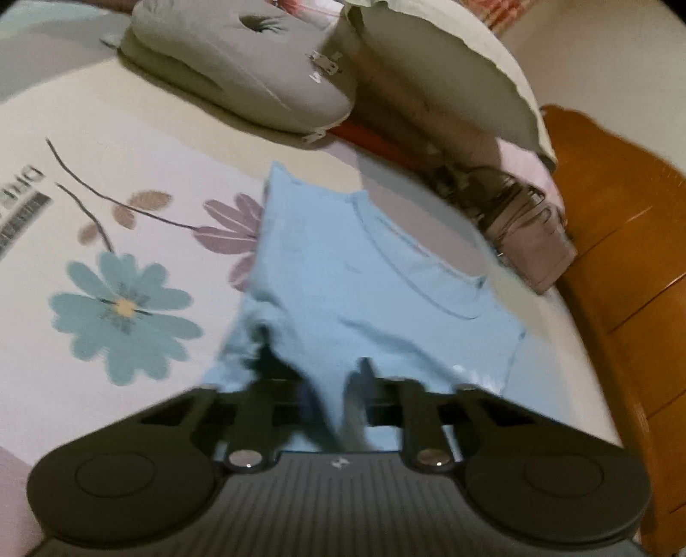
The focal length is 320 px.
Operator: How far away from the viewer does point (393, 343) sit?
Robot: The camera is 7.9 in from point (393, 343).
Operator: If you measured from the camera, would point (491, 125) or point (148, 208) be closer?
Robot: Point (148, 208) sits closer.
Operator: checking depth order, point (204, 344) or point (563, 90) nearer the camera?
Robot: Point (204, 344) is the nearer one.
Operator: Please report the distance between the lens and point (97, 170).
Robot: 5.7 in, roughly.
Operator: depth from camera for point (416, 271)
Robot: Depth: 11.2 in.
